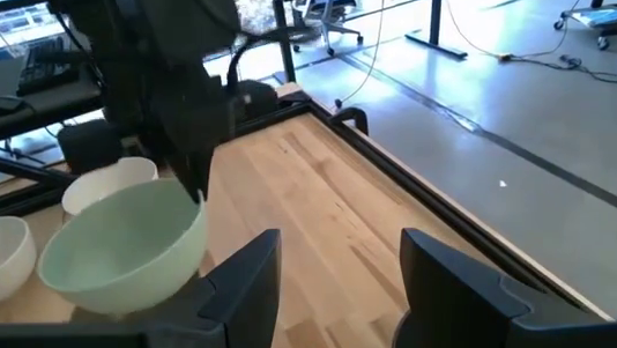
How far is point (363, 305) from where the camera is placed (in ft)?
1.522

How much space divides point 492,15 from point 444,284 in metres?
4.514

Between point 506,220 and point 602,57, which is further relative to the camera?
point 602,57

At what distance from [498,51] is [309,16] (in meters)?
1.705

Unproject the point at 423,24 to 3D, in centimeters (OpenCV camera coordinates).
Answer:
(117.6, -152.4, 385.9)

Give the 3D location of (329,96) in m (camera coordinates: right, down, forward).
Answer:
(0.167, -0.603, 2.952)

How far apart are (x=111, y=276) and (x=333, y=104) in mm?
2573

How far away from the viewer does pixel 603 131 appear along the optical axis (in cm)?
210.5

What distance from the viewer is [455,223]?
0.537 m

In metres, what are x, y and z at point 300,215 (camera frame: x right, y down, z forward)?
(-0.012, 0.067, 0.608)

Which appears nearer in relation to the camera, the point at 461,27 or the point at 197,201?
the point at 197,201

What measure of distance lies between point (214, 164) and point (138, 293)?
1.532 feet

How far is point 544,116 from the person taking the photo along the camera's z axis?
230.8cm

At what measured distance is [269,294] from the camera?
0.292 feet

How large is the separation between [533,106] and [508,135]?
1.305 ft

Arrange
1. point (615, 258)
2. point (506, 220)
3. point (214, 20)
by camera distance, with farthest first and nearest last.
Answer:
1. point (506, 220)
2. point (615, 258)
3. point (214, 20)

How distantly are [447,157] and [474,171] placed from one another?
17.7 centimetres

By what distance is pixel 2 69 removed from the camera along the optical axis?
4.050ft

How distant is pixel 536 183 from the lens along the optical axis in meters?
1.843

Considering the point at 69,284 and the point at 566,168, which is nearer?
the point at 69,284

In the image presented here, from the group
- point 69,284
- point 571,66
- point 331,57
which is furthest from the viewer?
point 331,57

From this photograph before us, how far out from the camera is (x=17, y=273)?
521 millimetres

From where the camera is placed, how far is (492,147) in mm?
2132
